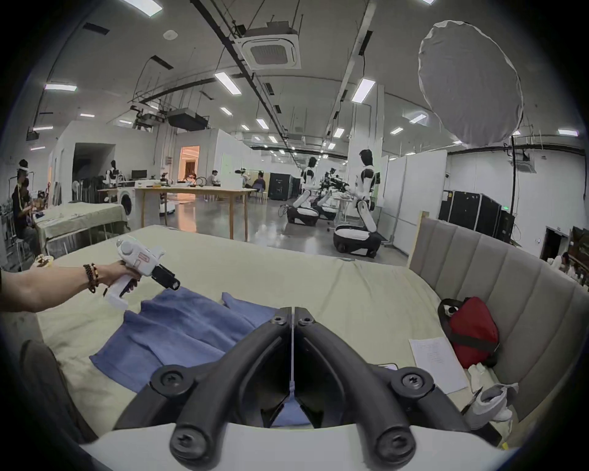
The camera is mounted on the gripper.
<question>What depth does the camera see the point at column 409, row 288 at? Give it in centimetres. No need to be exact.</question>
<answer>69</answer>
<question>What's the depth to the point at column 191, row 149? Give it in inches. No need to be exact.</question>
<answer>241</answer>
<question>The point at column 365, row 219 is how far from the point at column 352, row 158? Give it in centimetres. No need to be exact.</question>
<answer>384</answer>
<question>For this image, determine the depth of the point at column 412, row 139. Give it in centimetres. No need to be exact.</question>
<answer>616</answer>
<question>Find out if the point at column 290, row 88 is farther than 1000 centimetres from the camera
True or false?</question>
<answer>False</answer>
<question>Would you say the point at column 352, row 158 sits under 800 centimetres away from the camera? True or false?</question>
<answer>True</answer>
